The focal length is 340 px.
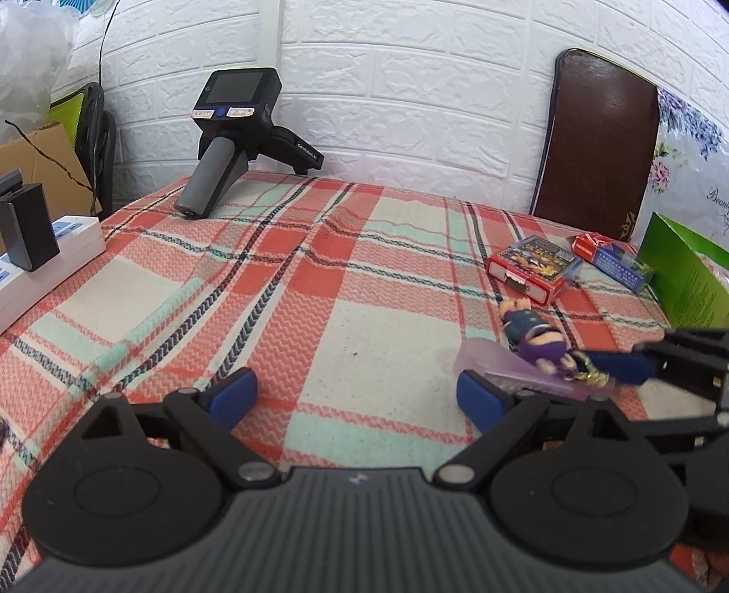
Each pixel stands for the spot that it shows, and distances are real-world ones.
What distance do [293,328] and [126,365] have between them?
0.314 ft

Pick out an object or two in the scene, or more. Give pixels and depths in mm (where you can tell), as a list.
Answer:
- green carton [684, 278]
- plaid-clothed counter [319, 292]: 212 mm

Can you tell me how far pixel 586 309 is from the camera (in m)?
0.22

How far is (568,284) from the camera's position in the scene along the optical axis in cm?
24.4

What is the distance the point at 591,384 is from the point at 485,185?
13.79 inches

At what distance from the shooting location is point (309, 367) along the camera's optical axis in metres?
0.16

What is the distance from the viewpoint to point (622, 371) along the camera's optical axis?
0.13 meters

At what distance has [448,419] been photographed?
5.61 inches

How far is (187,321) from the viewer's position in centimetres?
18.6

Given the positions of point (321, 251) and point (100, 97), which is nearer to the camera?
point (321, 251)

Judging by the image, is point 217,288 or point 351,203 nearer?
point 217,288

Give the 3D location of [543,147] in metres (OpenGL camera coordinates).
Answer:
(0.252, 0.198, -0.377)

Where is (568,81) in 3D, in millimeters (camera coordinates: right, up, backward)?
(274, 274, -310)

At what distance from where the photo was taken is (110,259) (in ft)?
0.74

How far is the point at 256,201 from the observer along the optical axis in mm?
338

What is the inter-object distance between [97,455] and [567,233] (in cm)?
46.3

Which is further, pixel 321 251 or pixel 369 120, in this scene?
pixel 369 120

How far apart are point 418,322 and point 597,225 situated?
1.265 ft
